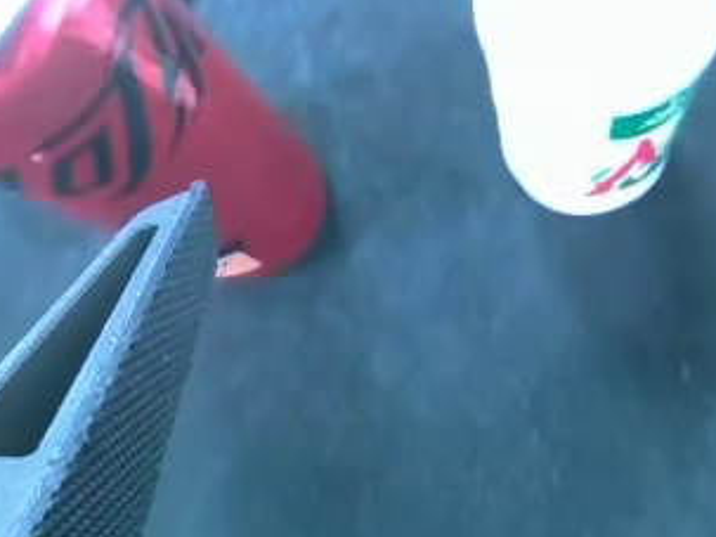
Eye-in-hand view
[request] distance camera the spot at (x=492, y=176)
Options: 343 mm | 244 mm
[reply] 244 mm
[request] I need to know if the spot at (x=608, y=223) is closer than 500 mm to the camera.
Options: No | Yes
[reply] Yes
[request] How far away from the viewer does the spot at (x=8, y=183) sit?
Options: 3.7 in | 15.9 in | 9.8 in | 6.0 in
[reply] 6.0 in
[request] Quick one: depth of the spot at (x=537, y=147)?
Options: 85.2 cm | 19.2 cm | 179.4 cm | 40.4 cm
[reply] 19.2 cm
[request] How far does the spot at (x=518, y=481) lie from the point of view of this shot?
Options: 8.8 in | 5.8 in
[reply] 8.8 in
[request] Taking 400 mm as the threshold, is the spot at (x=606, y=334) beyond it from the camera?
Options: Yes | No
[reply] No
